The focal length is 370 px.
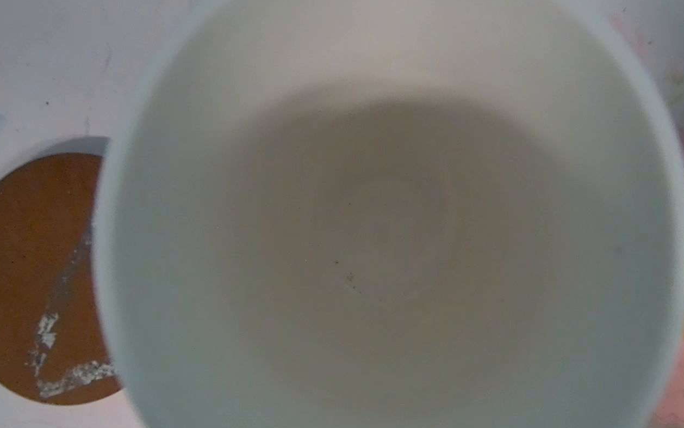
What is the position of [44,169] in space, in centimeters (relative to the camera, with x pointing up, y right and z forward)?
(2.1, -14.5, 19.9)

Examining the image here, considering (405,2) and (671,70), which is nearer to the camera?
(405,2)

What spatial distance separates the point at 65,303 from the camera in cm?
19.4

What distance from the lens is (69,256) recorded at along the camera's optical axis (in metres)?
0.195

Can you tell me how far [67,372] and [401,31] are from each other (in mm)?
217

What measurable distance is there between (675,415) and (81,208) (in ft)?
0.996

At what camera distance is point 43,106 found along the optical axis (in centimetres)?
20.5

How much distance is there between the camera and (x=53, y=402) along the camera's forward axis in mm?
193

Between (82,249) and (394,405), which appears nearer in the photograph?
(394,405)

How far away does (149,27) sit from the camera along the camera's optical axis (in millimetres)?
200

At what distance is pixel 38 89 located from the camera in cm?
20.6

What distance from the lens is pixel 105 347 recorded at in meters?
0.192

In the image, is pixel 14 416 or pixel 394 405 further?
pixel 14 416

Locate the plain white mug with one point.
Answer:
(381,227)

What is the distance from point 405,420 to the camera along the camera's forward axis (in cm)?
8.1

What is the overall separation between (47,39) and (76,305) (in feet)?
0.419

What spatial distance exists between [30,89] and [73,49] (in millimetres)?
29

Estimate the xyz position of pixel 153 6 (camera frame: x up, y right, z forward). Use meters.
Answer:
(0.100, -0.096, 0.200)
